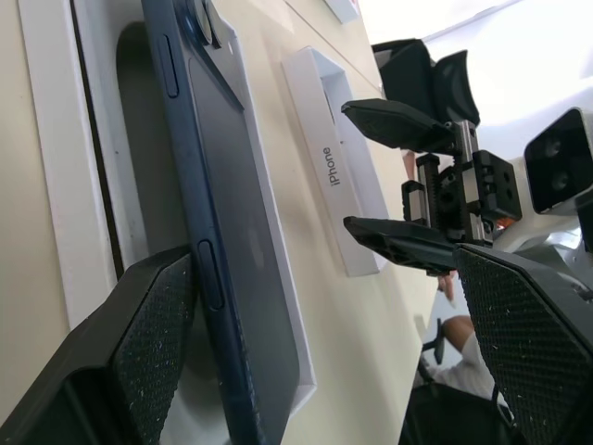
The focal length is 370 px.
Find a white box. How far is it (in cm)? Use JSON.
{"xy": [318, 82], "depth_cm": 29.4}
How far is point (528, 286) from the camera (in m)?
0.069
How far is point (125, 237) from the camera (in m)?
0.103
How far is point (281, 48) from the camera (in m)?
0.302
